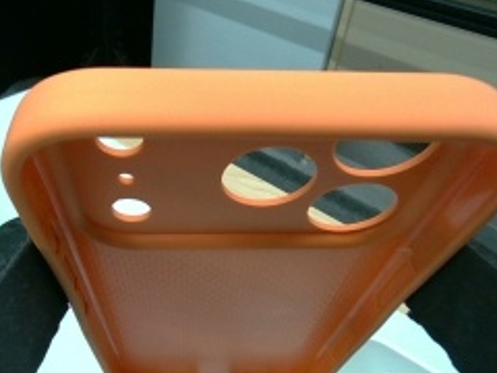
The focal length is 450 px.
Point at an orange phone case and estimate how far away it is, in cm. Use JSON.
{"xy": [247, 257], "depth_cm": 8.7}
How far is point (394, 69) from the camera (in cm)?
135.4
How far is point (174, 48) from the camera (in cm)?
182.2
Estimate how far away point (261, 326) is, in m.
0.12
